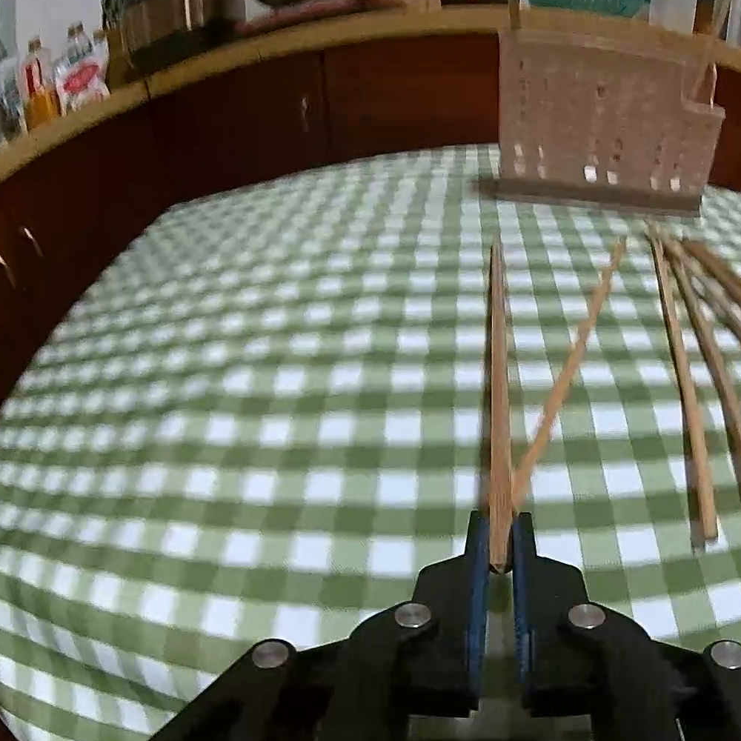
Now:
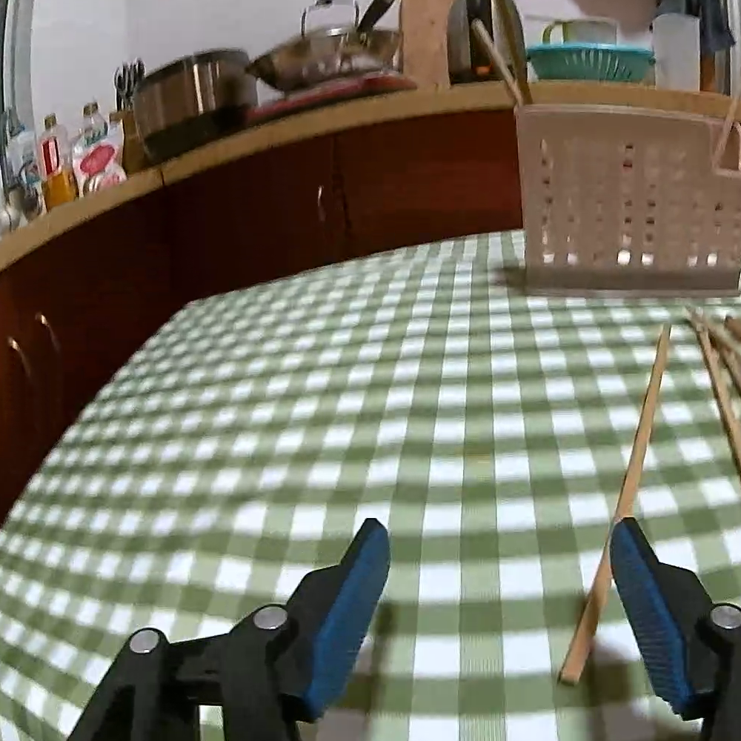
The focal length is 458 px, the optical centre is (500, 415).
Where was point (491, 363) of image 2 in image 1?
[459, 256]
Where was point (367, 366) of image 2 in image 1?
[345, 255]
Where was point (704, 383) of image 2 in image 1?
[652, 286]
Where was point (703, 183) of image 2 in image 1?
[672, 115]
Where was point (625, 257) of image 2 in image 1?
[591, 173]
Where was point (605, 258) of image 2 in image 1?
[572, 174]
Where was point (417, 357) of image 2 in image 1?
[391, 249]
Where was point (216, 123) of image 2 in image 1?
[204, 37]
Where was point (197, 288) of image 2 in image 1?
[183, 190]
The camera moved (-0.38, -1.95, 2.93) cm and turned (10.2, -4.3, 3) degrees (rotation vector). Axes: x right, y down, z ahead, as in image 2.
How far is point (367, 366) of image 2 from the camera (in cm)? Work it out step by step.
Same point in image 1: (345, 255)
Lens distortion: too large to triangulate
Estimated depth ≈ 27.6 cm
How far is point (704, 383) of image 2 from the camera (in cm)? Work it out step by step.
Same point in image 1: (652, 286)
Lens distortion: too large to triangulate
Estimated depth ≈ 24.3 cm
